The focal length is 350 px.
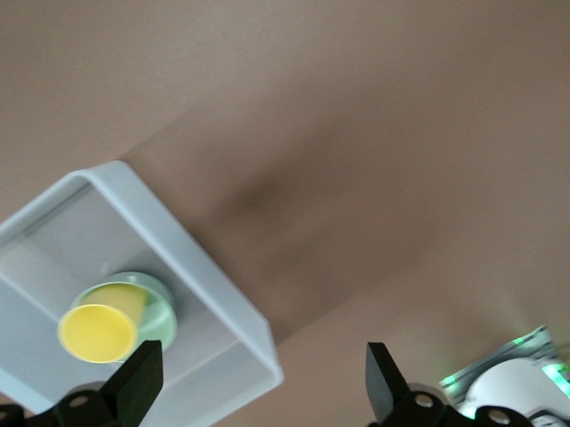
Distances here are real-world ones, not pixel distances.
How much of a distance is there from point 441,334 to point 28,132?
643 millimetres

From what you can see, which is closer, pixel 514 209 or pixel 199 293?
pixel 199 293

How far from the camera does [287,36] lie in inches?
14.61

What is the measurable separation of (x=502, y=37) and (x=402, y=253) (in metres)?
0.291

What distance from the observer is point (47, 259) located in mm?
434

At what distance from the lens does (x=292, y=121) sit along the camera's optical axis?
16.01 inches

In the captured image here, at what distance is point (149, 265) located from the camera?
0.456 meters

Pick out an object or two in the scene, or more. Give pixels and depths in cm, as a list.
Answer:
- bowl (162, 307): 43.2 cm
- cup (99, 329): 35.9 cm

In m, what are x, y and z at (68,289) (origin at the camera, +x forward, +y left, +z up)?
(0.454, 0.291, -0.096)

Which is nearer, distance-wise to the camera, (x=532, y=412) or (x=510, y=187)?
(x=510, y=187)

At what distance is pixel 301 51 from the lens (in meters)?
0.378

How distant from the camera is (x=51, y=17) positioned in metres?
0.340

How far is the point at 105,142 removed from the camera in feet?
1.285

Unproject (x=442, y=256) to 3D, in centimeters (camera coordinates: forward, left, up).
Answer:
(50.8, -22.8, -5.8)

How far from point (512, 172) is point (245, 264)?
386 mm

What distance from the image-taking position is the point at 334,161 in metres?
0.432

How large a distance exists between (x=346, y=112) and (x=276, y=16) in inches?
5.06
